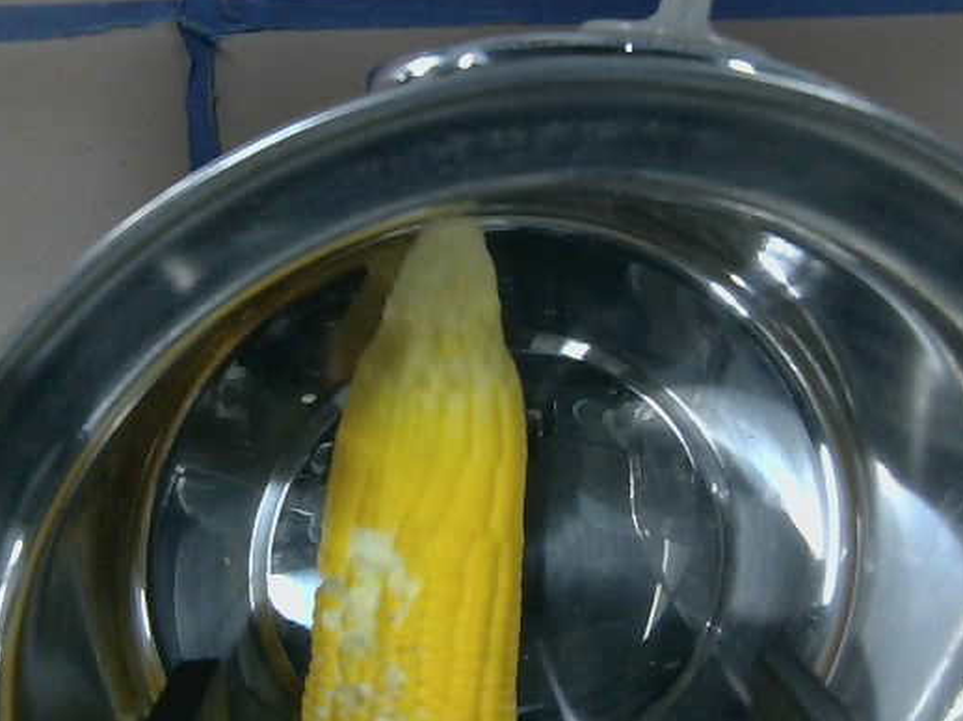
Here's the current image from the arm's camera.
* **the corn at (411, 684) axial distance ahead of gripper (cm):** 3
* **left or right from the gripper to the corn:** left
